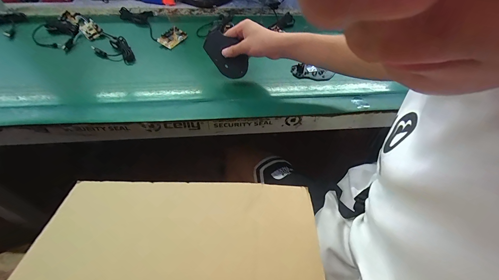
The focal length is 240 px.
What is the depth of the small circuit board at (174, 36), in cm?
65.2
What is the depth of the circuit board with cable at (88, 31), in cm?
63.3
